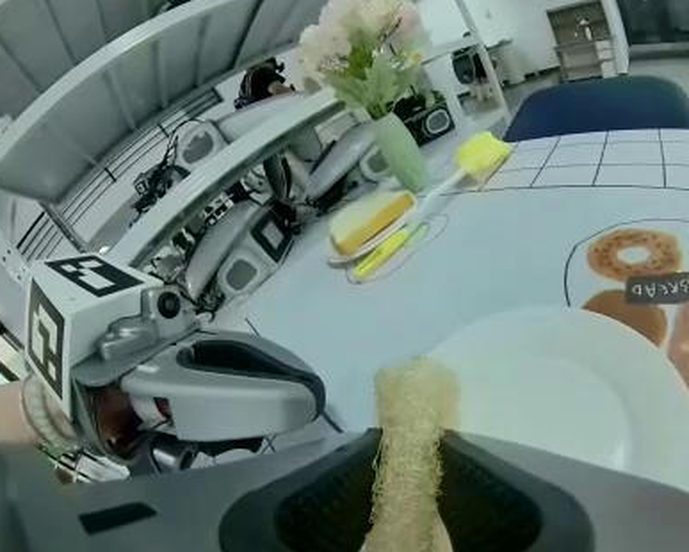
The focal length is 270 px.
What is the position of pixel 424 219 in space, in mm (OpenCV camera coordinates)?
(98, -72, 325)

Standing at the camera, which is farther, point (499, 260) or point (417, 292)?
point (417, 292)

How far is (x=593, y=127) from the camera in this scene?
254 millimetres

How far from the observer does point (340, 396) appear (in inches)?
7.75

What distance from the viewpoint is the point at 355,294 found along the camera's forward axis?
29.5 cm

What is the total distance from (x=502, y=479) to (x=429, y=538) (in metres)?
0.06

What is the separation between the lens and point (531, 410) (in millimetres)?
102

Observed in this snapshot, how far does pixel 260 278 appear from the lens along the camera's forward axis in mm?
905

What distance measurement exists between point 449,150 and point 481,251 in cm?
107.4

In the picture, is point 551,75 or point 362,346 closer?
point 362,346

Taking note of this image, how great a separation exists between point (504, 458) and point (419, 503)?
4.1 centimetres

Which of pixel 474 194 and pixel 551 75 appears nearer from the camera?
pixel 474 194

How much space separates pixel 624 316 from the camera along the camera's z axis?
98 mm

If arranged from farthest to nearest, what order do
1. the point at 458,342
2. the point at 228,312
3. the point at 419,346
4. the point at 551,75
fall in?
the point at 551,75 → the point at 228,312 → the point at 419,346 → the point at 458,342

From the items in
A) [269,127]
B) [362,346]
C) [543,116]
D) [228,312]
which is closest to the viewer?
[362,346]

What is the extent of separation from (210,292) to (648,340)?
43.86 inches

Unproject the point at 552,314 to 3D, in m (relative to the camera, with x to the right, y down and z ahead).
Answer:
(0.116, 0.020, 0.121)

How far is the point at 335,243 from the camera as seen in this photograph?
0.34 meters

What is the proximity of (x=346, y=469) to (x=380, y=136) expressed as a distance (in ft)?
1.35

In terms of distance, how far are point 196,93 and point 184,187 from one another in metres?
0.77

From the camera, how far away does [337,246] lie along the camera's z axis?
13.62 inches

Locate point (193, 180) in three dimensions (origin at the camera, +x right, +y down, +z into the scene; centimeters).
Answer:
(-37.8, -23.4, 64.2)

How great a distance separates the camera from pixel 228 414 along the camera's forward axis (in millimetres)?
120
